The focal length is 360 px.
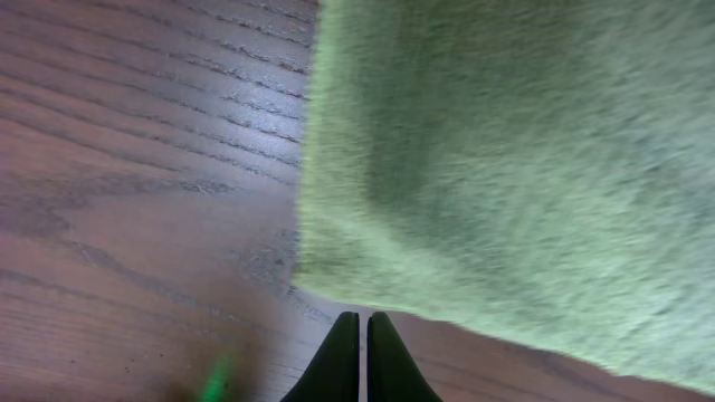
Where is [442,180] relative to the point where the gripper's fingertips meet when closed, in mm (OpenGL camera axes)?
(26, 40, -14)

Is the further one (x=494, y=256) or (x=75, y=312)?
(x=75, y=312)

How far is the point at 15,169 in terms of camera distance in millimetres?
123

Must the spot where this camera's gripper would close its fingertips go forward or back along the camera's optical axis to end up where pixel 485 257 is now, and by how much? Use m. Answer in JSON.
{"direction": "forward", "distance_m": 0.028}

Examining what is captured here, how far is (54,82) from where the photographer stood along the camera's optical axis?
10.6 centimetres

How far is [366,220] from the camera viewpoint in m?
0.120

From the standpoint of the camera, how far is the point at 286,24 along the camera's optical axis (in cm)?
9.4

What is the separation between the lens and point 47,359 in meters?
0.185

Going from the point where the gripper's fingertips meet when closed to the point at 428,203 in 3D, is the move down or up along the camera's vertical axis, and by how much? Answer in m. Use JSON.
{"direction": "up", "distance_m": 0.033}

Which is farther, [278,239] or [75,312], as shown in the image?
[75,312]

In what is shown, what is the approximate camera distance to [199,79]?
0.103m

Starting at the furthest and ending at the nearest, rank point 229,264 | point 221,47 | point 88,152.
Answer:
1. point 229,264
2. point 88,152
3. point 221,47

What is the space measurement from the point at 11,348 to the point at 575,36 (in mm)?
273

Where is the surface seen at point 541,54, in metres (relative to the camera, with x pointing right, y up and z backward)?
(0.045, 0.037, -0.090)

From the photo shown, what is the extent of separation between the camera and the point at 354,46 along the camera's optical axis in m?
0.094

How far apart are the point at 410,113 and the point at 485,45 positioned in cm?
2.5

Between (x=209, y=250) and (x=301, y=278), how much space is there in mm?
37

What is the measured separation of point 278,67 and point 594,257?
116 millimetres

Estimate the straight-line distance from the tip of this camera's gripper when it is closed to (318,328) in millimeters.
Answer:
73

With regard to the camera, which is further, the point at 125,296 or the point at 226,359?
the point at 226,359

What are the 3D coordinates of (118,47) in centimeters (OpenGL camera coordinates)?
(-6.7, 4.3, -9.9)

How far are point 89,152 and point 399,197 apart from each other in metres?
0.102

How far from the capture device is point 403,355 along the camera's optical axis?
6.9 cm

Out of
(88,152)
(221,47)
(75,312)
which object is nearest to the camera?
(221,47)

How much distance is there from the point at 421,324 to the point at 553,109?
101 mm

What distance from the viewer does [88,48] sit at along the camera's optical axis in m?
0.100

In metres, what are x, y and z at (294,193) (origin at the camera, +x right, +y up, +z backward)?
(-0.023, 0.003, -0.123)
